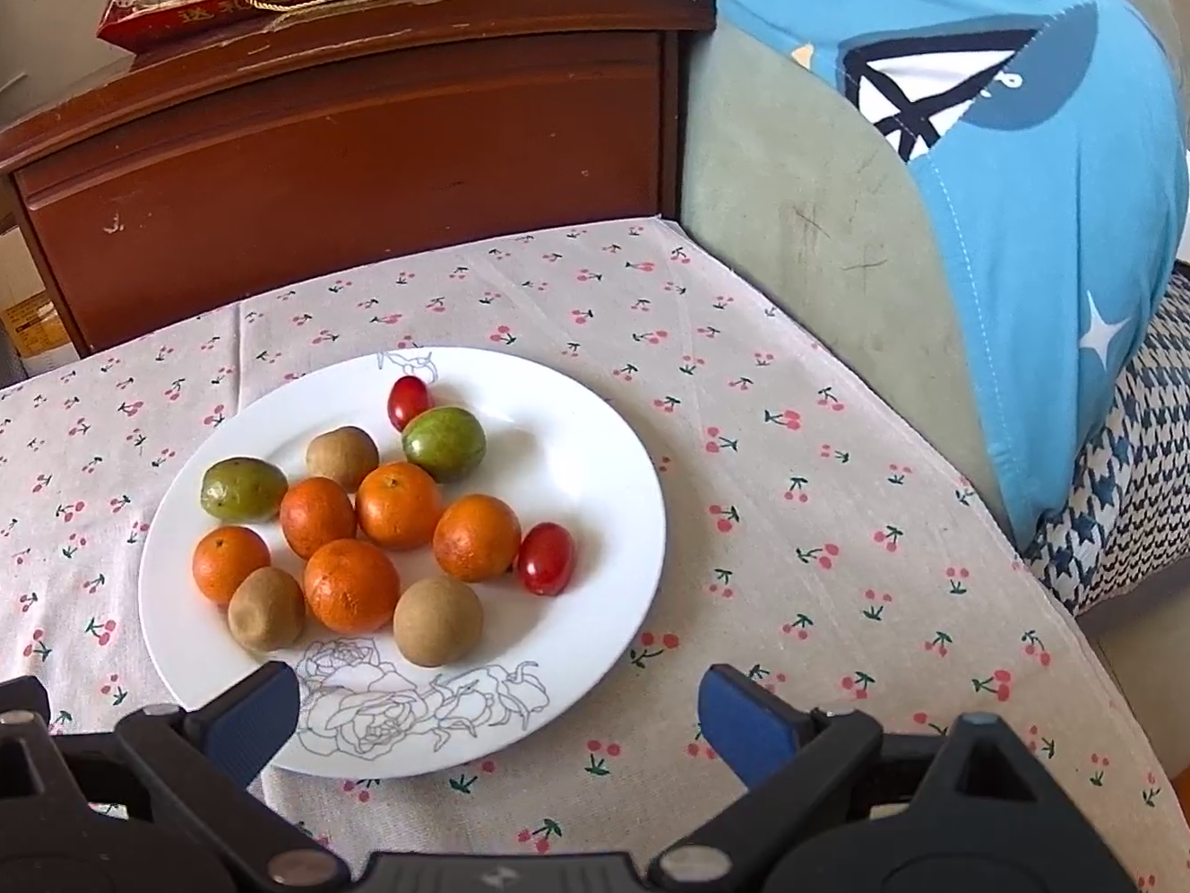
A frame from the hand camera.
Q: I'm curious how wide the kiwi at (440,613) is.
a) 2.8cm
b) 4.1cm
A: a
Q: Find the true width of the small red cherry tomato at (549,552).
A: 1.9cm
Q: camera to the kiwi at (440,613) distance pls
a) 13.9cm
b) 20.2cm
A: b
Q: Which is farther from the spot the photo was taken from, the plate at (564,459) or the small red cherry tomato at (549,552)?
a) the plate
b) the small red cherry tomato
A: a
